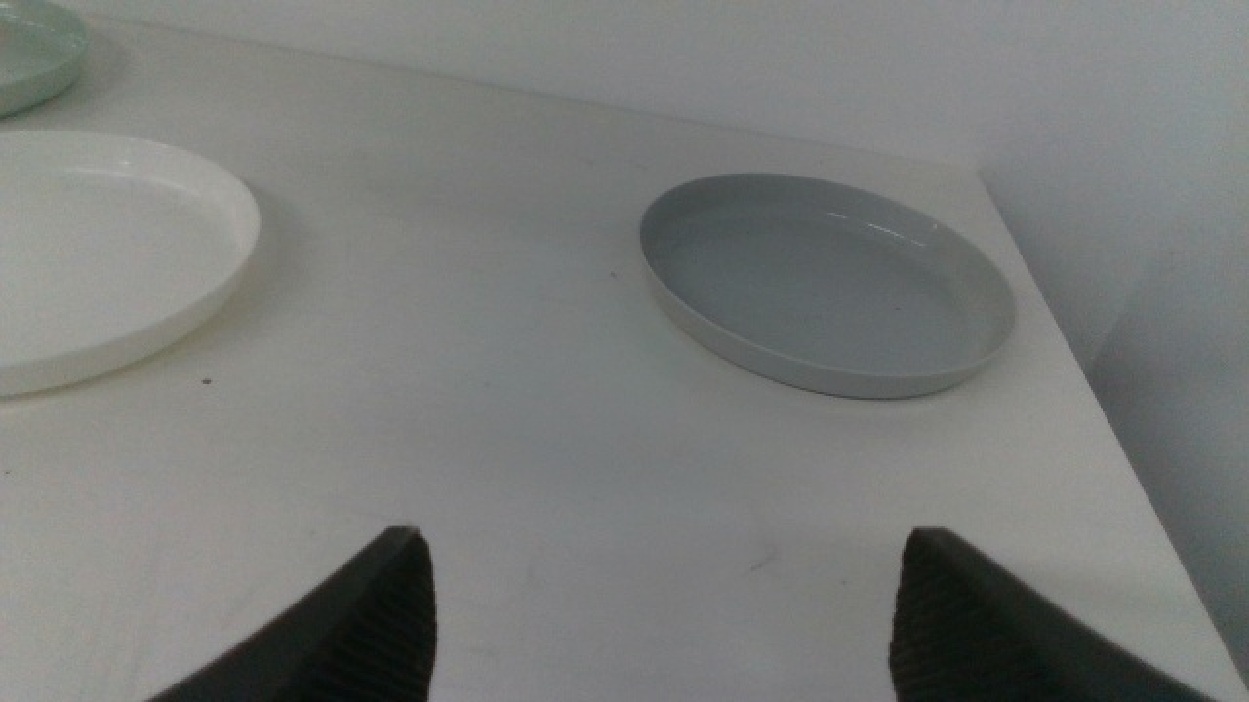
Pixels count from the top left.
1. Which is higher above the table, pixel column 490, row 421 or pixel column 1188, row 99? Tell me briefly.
It's pixel column 1188, row 99.
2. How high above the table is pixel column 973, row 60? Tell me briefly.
It's 70mm up.
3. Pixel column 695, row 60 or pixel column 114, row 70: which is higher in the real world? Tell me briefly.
Pixel column 695, row 60 is higher.
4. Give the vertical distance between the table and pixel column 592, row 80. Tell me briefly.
Its height is 16mm.
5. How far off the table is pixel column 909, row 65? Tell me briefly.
Its height is 60mm.
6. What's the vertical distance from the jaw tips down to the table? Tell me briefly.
The drop is 127mm.
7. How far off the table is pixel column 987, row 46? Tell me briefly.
It's 80mm up.
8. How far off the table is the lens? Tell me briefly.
It's 221mm up.
